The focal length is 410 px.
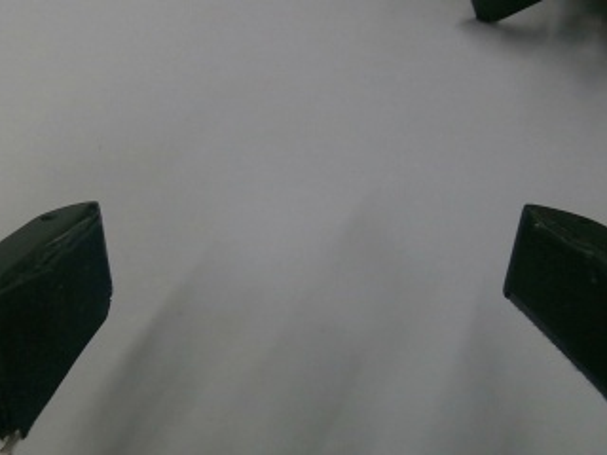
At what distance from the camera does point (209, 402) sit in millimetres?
116

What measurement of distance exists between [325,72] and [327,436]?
0.148 m

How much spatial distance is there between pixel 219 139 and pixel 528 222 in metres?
0.114

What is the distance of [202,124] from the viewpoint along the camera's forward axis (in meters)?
0.164

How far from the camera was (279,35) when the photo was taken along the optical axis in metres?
0.197

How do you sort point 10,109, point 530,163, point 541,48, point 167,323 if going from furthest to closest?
point 541,48 > point 530,163 > point 10,109 > point 167,323

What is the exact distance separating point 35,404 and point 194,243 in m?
0.079

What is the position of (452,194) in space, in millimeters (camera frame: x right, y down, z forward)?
(58, -13, 165)

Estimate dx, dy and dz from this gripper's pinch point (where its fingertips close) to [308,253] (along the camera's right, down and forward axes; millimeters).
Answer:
(-2, 1, 30)

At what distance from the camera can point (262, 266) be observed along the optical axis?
0.139 meters

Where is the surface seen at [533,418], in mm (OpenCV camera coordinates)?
(70, 58, 128)

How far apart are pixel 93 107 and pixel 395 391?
152 mm

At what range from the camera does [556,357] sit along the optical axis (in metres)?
0.139

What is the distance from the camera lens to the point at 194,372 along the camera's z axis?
0.120 meters

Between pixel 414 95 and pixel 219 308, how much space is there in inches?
5.11

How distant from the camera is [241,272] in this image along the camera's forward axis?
13.7 centimetres

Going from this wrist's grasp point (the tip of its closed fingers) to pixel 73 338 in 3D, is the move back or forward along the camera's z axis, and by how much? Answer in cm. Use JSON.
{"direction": "back", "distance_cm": 3.9}

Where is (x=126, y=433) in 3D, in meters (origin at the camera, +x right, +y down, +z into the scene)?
(-0.049, 0.056, 0.109)

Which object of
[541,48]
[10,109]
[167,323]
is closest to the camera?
[167,323]

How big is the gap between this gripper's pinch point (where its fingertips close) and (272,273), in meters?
0.029

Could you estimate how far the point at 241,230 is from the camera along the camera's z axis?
14.4 centimetres

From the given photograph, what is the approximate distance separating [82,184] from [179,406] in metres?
0.084

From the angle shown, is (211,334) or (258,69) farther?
(258,69)

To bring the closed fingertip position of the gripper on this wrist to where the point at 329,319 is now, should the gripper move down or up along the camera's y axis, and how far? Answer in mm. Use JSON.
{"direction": "down", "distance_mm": 22}

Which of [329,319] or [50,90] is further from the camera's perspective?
[50,90]

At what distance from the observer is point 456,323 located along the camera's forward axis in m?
0.139
